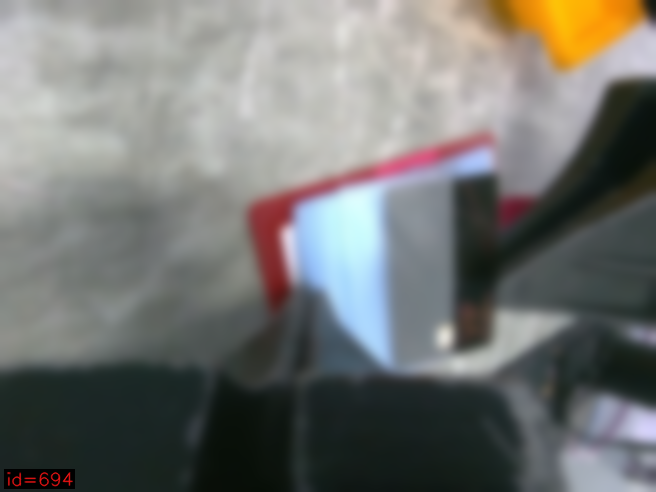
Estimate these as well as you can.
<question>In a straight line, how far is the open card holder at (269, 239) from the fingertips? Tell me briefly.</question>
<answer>Something like 2.7 centimetres.</answer>
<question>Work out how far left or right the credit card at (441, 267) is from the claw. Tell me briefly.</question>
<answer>Roughly 5.2 centimetres to the right for the credit card at (441, 267).</answer>
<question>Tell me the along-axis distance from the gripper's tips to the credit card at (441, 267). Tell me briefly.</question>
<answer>I'd say 1.6 centimetres.</answer>
